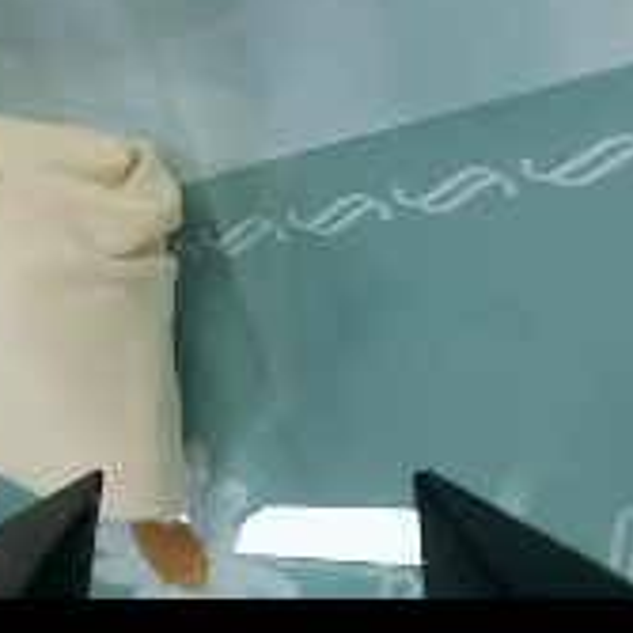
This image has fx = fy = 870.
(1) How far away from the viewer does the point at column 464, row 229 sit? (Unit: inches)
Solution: 8.7
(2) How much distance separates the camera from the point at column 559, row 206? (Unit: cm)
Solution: 20.8
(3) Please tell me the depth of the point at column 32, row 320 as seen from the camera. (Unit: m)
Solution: 0.261
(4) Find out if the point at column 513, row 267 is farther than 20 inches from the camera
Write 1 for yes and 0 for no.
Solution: 0
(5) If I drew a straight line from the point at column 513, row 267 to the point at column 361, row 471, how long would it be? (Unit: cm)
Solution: 8.7
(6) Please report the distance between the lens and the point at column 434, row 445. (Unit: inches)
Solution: 9.9
